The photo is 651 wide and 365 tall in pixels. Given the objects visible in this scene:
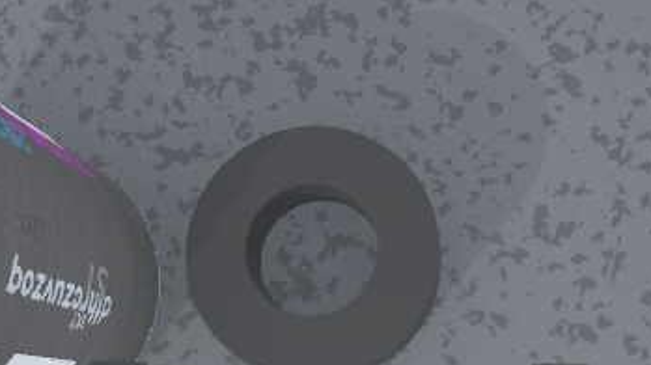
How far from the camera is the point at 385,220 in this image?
0.225 meters

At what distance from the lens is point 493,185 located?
0.243m

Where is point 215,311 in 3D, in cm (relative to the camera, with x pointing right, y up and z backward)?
(-2.6, -3.1, -22.5)

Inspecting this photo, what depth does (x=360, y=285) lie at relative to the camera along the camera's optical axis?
241 millimetres

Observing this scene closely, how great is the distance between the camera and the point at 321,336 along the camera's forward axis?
0.221 m

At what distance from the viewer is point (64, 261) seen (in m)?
0.185

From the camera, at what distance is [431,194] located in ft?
0.802

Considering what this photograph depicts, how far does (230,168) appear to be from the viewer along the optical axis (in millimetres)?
233

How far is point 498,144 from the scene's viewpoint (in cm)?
24.5

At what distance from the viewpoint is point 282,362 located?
220mm

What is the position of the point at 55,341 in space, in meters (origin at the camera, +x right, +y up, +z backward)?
(-0.054, -0.032, -0.190)
